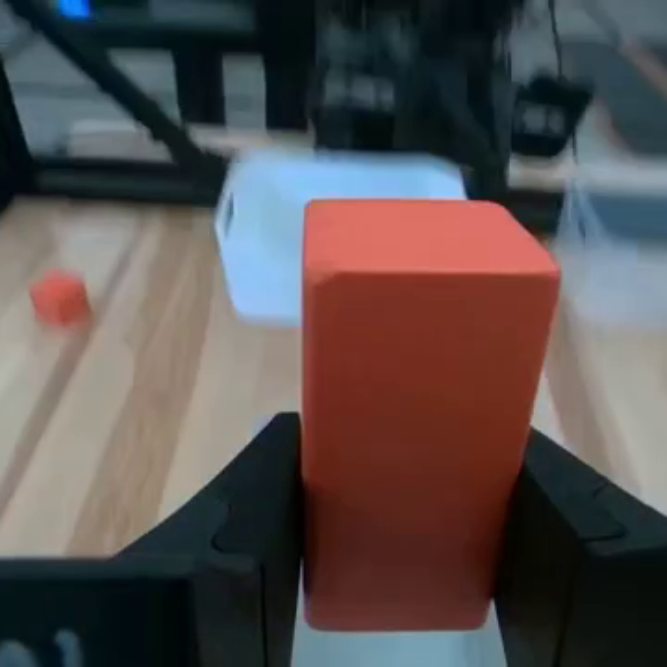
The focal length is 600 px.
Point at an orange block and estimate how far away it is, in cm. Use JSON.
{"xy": [428, 271], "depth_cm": 6.9}
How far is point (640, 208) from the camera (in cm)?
60.1
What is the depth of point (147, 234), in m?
0.566
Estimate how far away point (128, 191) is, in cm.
59.7
